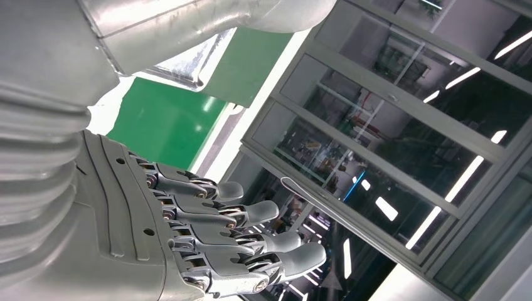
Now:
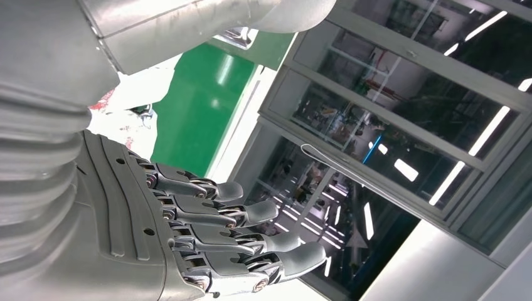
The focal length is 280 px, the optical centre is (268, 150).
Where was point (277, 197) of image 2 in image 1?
[257, 227]
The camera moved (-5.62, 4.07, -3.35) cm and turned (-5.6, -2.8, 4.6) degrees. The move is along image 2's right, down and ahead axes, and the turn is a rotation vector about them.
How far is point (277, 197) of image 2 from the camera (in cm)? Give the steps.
In image 1: (257, 227)
Lens distortion: small
With the camera's turn undone = (257, 227) rotated by (5.6, 2.8, -4.6) degrees = (276, 198)
Shift in x = 276 − 277 = -1 px, too small to triangulate
Estimated depth ≈ 339.6 cm
